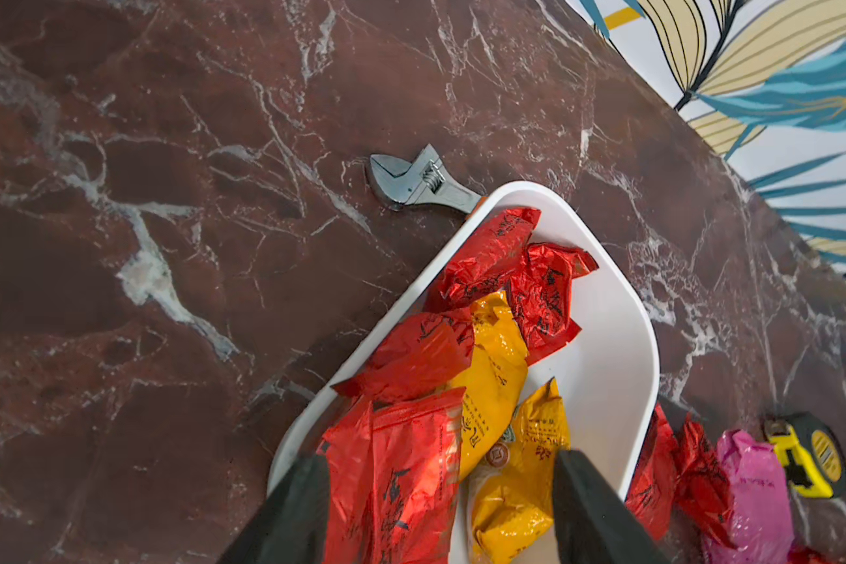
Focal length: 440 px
**How far should the wrench at (x=418, y=179) move left/right, up/down and forward/back, in the camera's frame, to reach where the red sachet at (x=399, y=495) is?**
left by 0.5 cm, then down by 15.0 cm, then back by 9.3 cm

**Is the claw left of the orange-yellow sachet at (x=519, y=482)? (yes/no)**
yes

**Image-space vertical direction needed to move the wrench at (x=418, y=179) onto the orange-yellow sachet at (x=519, y=482): up or down?**
down

